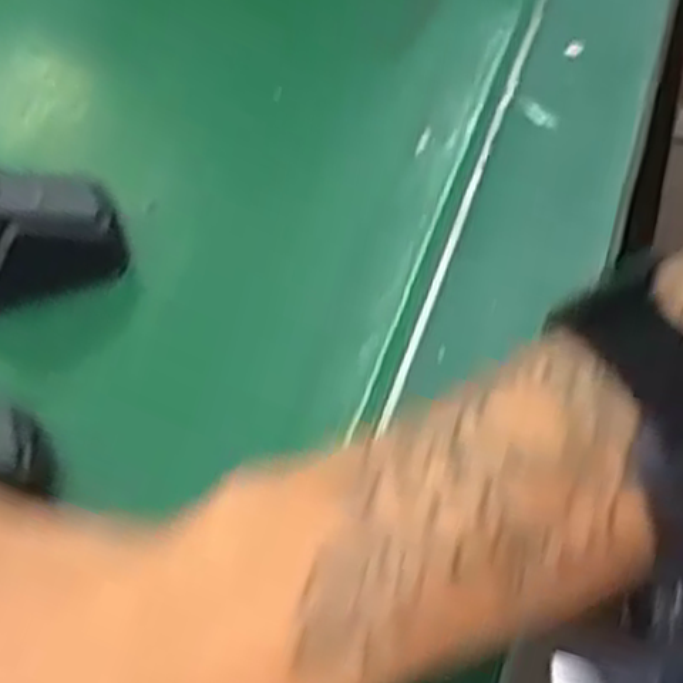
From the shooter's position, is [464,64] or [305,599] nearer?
[305,599]

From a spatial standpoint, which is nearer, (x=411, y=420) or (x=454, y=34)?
(x=411, y=420)

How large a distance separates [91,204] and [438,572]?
0.221 metres

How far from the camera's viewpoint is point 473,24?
1.495 m

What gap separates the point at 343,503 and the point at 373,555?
0.013 metres

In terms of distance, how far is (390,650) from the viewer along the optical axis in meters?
0.214

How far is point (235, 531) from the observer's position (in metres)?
0.226

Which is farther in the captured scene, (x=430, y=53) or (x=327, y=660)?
(x=430, y=53)

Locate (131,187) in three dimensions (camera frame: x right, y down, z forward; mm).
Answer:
(-224, -164, 1209)

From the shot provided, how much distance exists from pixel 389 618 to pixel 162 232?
1.108 m

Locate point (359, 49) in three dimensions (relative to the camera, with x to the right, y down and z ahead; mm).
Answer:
(25, -392, 1515)

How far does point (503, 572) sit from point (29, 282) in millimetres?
232

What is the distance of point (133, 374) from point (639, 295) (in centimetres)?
112.1

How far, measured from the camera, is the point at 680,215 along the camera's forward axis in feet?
5.064

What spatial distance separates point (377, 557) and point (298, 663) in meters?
0.027

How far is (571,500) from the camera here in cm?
21.4

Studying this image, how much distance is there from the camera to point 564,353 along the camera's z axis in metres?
0.234

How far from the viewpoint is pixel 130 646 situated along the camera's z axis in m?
0.225

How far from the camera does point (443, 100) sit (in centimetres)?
157.1

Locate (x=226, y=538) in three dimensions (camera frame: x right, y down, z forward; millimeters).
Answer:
(-24, 41, 225)

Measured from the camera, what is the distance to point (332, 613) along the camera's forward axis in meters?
0.216
